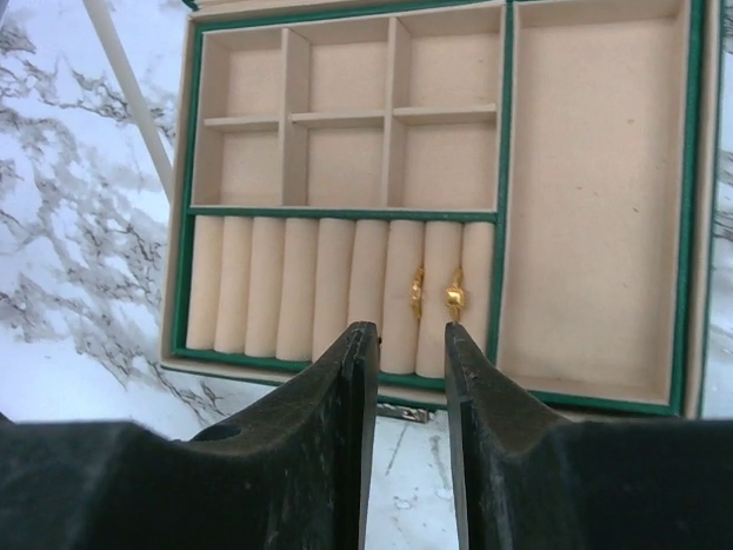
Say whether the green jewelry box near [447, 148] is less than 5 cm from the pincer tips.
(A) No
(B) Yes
A
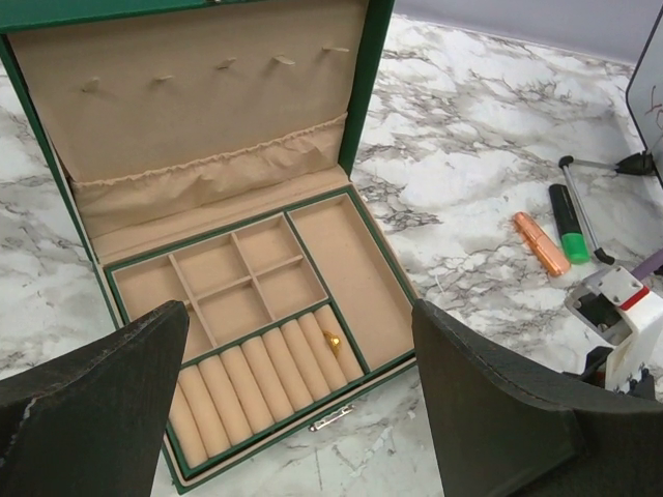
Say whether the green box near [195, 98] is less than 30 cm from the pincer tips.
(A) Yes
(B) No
A
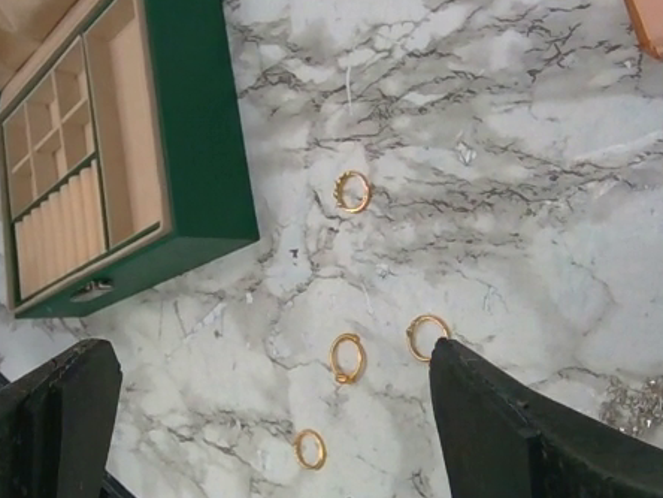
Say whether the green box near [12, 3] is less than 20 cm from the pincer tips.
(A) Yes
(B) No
B
